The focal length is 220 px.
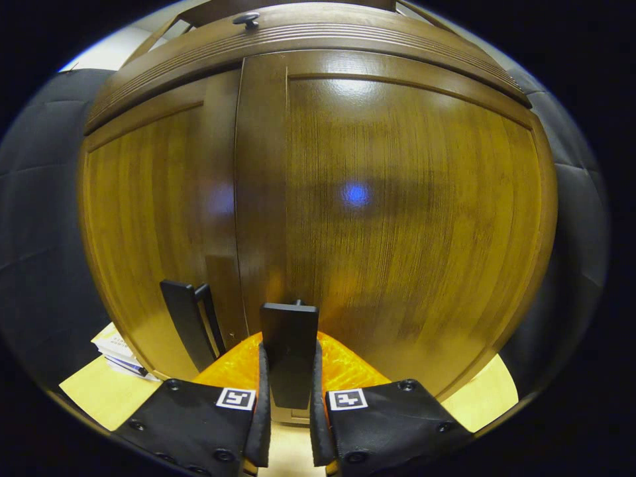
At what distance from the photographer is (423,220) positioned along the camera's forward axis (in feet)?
0.367

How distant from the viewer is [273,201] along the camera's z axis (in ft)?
0.377

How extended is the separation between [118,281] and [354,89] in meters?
0.290

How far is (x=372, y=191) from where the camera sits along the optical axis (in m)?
0.109

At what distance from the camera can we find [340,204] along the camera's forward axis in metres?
0.113

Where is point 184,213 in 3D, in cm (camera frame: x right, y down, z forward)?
(-8.9, -2.0, 12.1)

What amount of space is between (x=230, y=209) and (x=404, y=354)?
0.182m

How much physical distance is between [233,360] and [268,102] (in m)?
0.163

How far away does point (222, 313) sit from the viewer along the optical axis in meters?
0.141

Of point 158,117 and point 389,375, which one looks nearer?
point 158,117

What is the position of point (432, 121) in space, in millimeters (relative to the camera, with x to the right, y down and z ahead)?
(71, -78, 94)

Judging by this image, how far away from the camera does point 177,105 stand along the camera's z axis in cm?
9.8

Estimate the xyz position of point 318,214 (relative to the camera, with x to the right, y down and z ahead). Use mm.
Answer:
(0, -15, 115)

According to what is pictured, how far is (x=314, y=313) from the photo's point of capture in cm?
9.4

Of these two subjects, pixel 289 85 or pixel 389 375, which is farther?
pixel 389 375

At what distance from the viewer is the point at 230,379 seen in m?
0.067

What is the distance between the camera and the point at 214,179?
0.371 ft

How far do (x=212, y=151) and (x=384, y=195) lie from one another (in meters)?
0.106

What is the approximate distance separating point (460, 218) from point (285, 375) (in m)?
0.147

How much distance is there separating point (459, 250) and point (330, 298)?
92 millimetres

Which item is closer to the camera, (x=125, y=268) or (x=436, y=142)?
(x=436, y=142)
